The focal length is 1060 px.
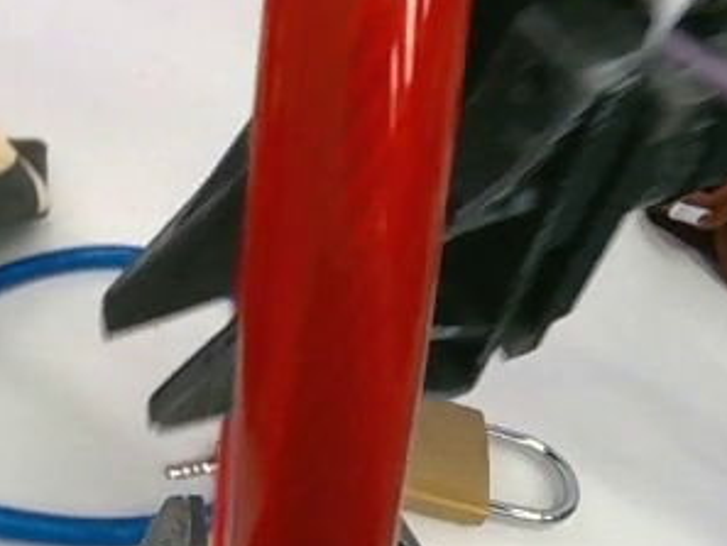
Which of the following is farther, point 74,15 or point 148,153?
point 74,15

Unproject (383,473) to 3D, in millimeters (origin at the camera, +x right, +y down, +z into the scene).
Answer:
(1, 16, 81)

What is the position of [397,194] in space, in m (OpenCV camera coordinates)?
(0.002, -0.005, 0.076)

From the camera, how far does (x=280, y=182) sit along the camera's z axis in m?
0.08

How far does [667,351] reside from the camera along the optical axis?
2.076ft

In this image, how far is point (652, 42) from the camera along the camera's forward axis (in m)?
0.20

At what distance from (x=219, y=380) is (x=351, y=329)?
6.32 inches

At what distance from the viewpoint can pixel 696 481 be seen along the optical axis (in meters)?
0.55

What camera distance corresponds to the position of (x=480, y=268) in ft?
0.80

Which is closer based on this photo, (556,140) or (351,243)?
(351,243)

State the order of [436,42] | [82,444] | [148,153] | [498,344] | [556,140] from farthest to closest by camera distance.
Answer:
[148,153]
[82,444]
[498,344]
[556,140]
[436,42]

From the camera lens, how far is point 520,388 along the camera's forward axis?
0.56 meters

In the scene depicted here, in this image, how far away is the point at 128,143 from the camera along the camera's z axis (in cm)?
61.7

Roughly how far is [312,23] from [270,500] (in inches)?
1.39

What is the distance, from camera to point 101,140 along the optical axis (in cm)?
61.1

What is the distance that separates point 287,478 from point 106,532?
1.141 feet

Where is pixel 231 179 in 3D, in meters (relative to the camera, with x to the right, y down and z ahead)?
(-0.030, -0.021, 0.242)

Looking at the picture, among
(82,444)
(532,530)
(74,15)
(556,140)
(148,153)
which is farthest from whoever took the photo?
(74,15)

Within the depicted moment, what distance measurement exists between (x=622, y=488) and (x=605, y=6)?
0.37 m

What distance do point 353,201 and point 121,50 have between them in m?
0.65

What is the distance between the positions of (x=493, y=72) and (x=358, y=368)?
13.5 cm

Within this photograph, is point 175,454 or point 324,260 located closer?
point 324,260

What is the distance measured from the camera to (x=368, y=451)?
0.08m
